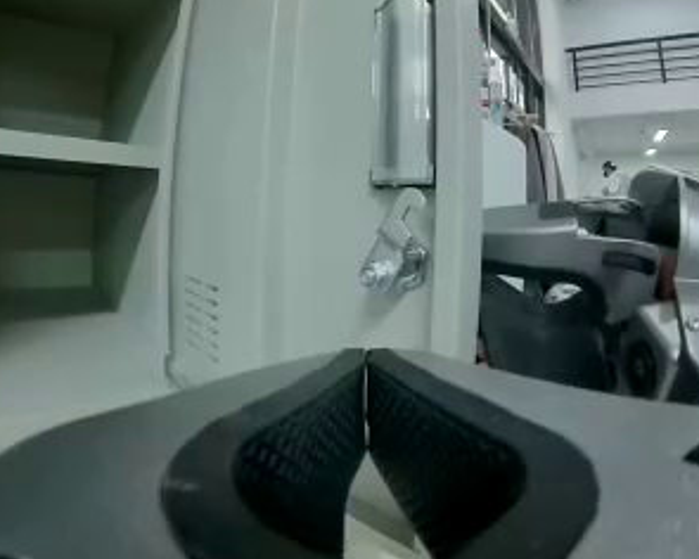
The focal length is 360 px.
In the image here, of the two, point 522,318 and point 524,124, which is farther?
point 524,124

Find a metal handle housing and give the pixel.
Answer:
[406, 86]

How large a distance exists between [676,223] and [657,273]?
28 millimetres

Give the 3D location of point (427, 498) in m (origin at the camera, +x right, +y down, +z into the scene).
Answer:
(0.020, 0.060, 0.094)

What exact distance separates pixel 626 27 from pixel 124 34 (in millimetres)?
6986

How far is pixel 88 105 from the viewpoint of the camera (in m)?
0.47

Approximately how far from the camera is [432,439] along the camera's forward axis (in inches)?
3.49

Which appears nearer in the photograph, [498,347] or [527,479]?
[527,479]

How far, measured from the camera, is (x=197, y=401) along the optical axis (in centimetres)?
8.6

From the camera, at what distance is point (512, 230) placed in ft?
0.48

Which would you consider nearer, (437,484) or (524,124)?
(437,484)

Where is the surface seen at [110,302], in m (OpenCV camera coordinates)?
(-0.357, 0.050, 0.497)

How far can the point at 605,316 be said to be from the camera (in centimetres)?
13.9

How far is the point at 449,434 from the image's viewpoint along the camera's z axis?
83 millimetres

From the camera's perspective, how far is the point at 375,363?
0.357 ft

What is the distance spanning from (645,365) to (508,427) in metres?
0.07

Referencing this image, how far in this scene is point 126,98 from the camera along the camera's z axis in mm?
404

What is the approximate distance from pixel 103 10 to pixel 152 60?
0.550 feet
